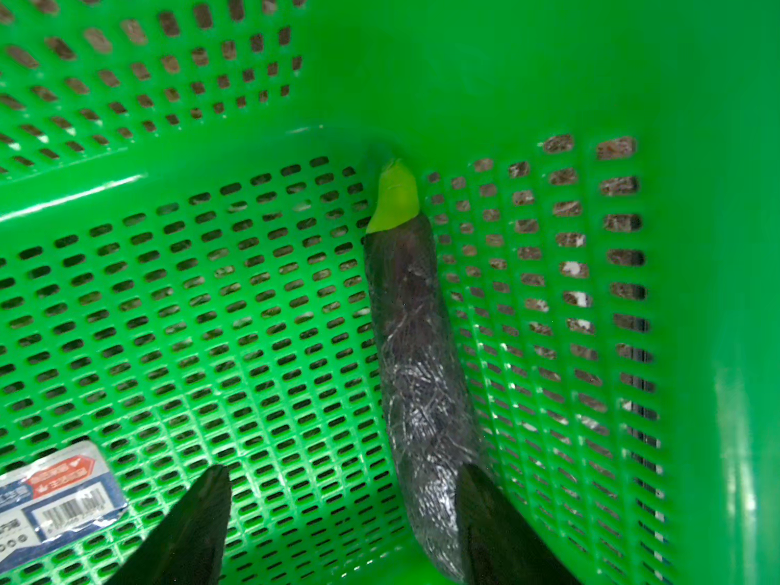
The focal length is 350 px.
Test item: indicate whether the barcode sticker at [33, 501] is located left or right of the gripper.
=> left
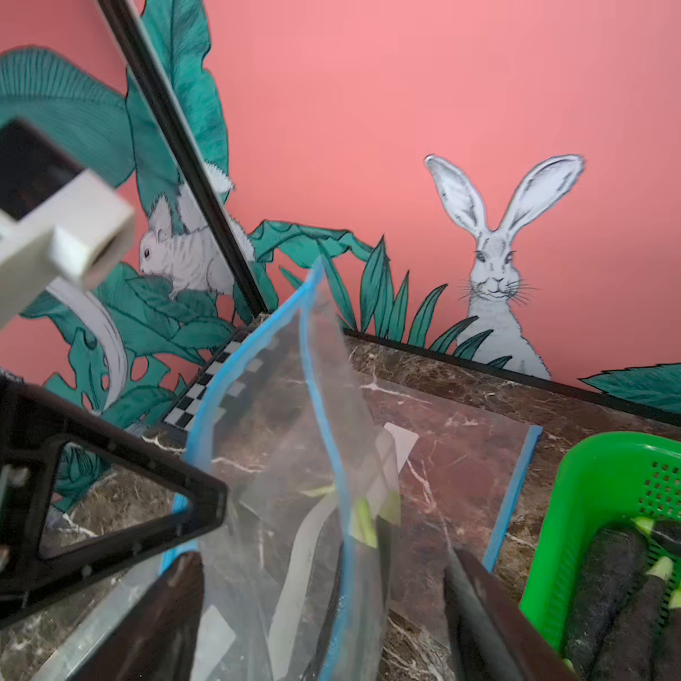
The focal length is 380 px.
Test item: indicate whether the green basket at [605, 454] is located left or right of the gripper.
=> right
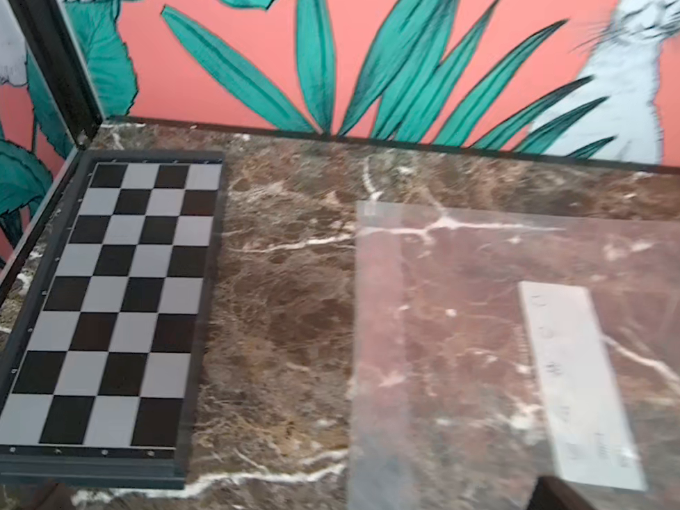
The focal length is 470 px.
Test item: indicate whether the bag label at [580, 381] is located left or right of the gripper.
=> right
